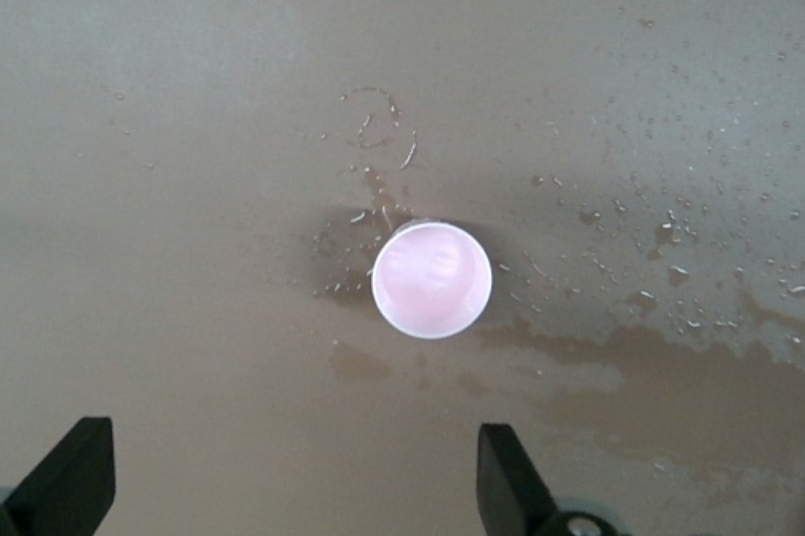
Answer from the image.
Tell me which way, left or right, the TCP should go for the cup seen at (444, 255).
For the cup seen at (444, 255), it's right.
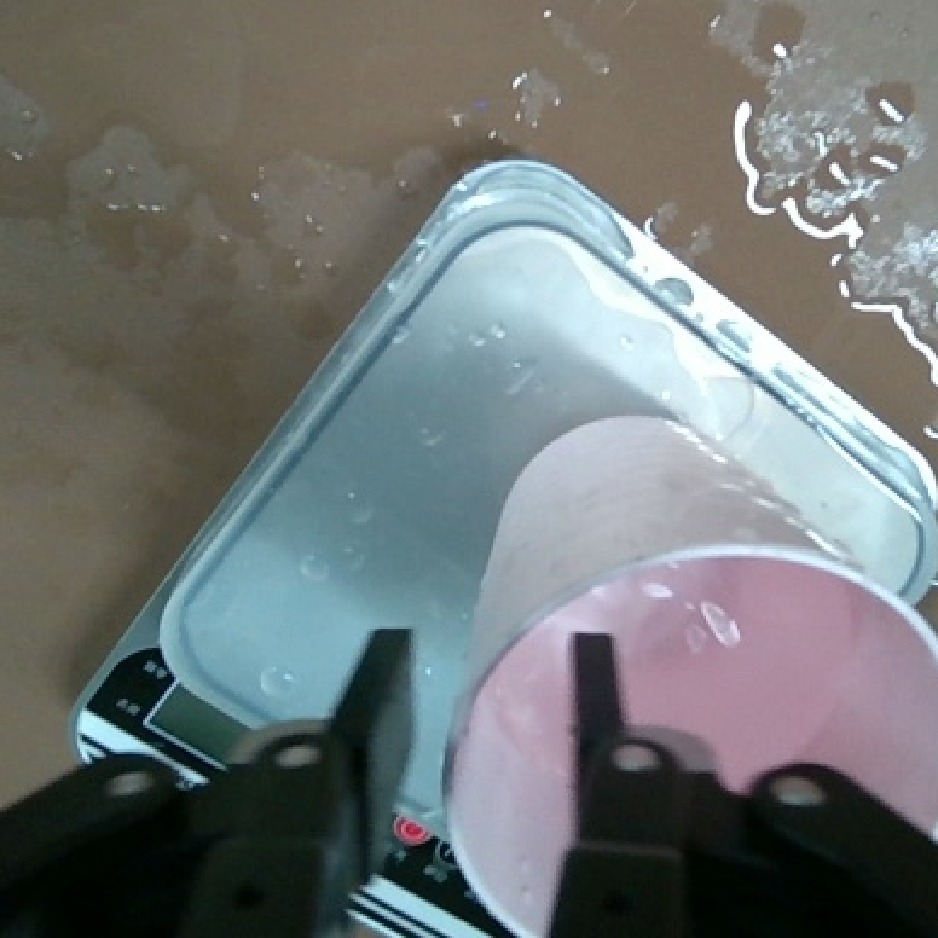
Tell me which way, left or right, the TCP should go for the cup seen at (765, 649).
For the cup seen at (765, 649), it's right.
